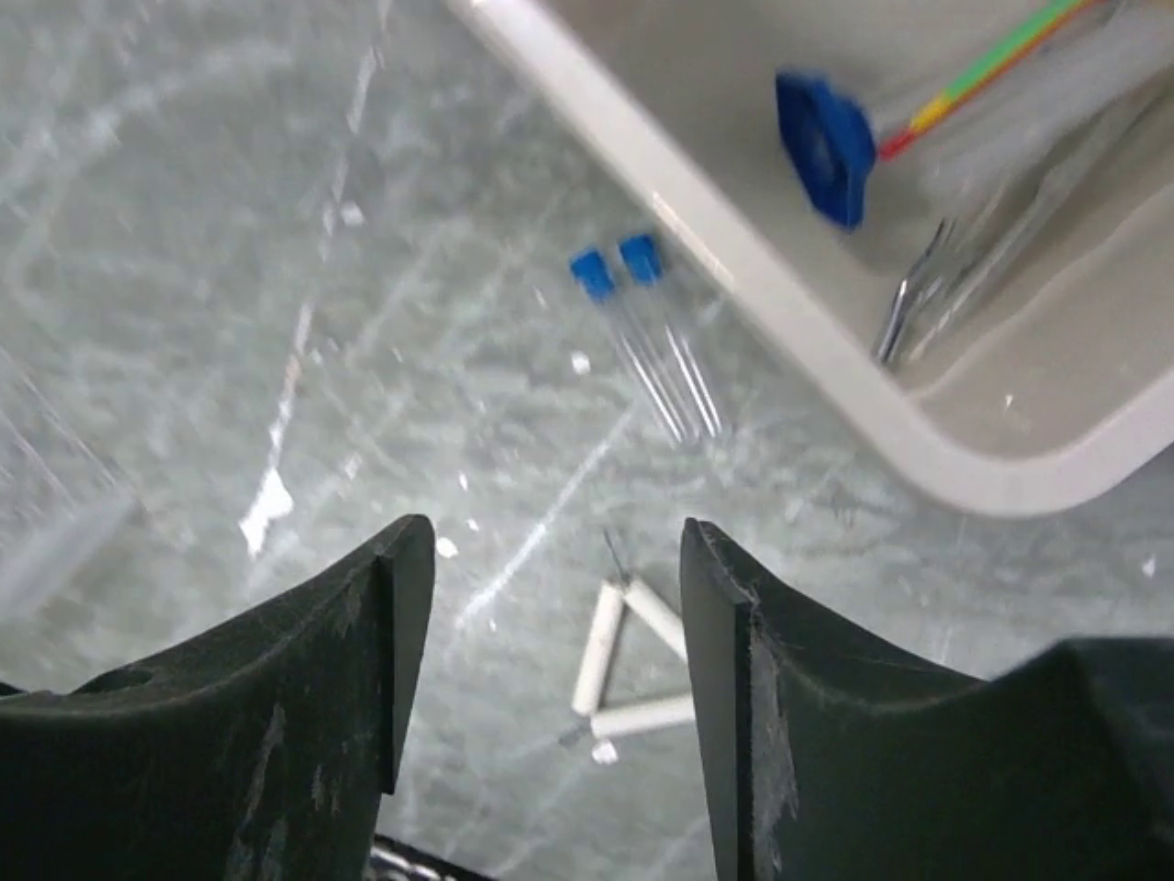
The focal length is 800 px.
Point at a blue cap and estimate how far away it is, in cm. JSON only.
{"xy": [822, 123], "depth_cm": 25.3}
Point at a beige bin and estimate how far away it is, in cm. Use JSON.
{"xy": [1152, 311], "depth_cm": 18.3}
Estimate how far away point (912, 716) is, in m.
0.047
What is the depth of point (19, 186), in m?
0.350
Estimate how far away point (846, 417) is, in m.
0.162
